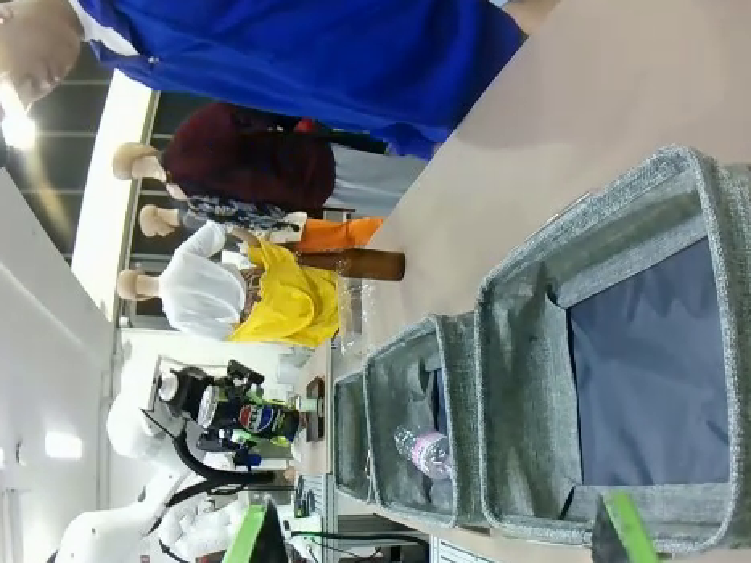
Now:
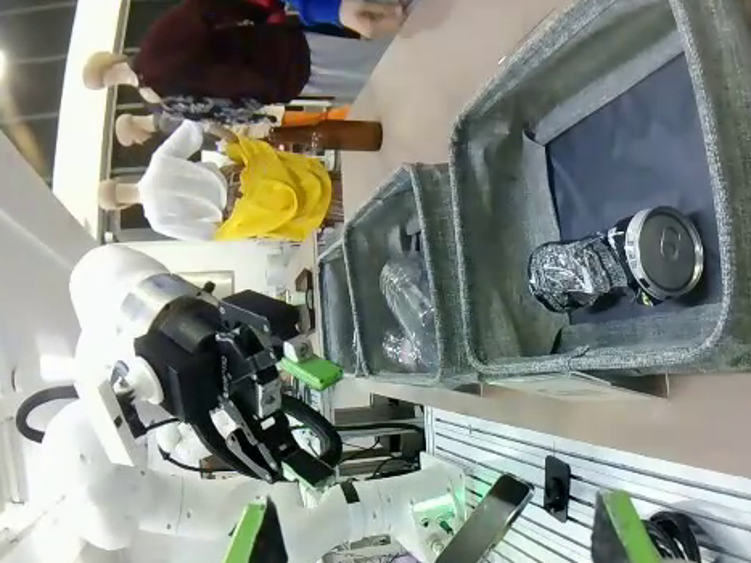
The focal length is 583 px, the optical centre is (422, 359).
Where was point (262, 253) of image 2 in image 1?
[275, 352]
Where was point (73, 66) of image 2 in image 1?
[101, 150]
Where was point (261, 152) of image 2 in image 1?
[281, 258]
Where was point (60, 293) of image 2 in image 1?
[72, 373]
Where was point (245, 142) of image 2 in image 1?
[266, 247]
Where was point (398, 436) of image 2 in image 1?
[399, 547]
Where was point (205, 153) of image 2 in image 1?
[225, 253]
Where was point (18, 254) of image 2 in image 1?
[33, 329]
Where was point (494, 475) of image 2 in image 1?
out of view
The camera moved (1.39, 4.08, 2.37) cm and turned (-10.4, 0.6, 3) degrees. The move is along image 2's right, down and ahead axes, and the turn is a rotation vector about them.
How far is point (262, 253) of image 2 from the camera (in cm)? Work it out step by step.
Same point in image 1: (275, 352)
Lens distortion: small
Corrected for the turn = (275, 352) rotated by (10.4, -0.6, -3) degrees = (263, 253)
Shift in x = 263 - 262 = 1 px, too small to triangulate
Estimated depth ~ 545.2 cm
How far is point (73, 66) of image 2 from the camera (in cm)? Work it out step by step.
Same point in image 1: (101, 150)
Lens distortion: too large to triangulate
Estimated depth ~ 440.8 cm
